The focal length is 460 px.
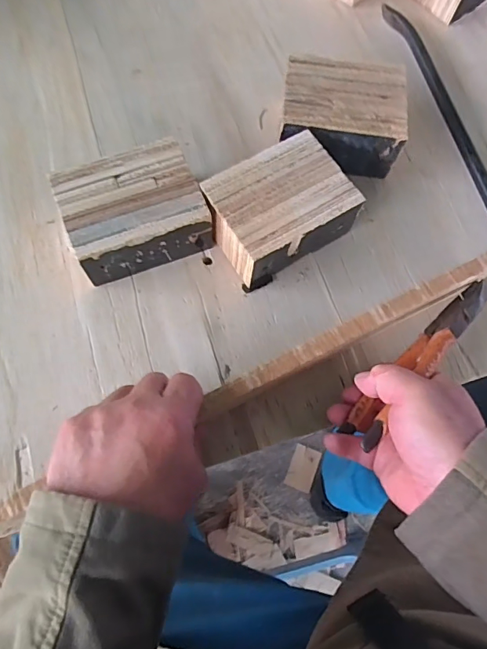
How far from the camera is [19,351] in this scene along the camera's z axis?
42.3 cm

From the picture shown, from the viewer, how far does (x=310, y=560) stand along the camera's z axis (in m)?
0.95

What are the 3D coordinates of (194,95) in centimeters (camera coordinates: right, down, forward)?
(-5.6, -26.3, 52.5)

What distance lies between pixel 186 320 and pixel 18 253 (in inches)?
7.31

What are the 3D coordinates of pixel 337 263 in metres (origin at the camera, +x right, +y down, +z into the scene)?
(0.093, -0.061, 0.452)

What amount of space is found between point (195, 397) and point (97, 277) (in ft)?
0.55

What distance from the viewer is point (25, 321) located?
0.43m

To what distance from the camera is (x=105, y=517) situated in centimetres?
26.5

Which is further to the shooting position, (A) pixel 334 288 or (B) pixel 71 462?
(A) pixel 334 288

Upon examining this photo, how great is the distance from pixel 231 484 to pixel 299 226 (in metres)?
0.76

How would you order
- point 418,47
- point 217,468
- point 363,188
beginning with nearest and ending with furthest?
point 363,188 < point 418,47 < point 217,468

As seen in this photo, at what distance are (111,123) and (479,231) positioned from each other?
41.1 cm

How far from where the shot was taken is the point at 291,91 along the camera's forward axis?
446mm

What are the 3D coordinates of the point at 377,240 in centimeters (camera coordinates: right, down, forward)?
(13.7, -8.5, 46.5)

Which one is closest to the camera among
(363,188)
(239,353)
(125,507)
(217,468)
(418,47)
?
(125,507)

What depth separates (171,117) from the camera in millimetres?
512

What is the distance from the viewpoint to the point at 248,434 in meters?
0.39

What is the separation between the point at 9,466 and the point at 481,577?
0.36 m

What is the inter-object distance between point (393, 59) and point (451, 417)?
452 millimetres

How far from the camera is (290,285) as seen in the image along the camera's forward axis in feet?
1.46

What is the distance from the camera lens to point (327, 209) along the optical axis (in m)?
0.40

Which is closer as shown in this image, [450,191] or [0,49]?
[450,191]

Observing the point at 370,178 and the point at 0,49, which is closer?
the point at 370,178
